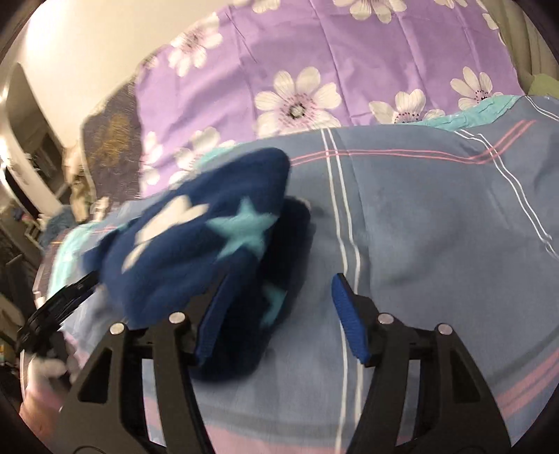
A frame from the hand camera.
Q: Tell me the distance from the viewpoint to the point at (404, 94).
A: Roughly 0.418 m
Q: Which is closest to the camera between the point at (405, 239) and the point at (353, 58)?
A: The point at (405, 239)
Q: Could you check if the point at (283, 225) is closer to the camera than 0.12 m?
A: No
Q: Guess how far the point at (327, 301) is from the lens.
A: Roughly 0.167 m
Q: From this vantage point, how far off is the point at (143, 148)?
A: Roughly 0.673 m
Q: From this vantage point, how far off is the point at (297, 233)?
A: Roughly 0.217 m
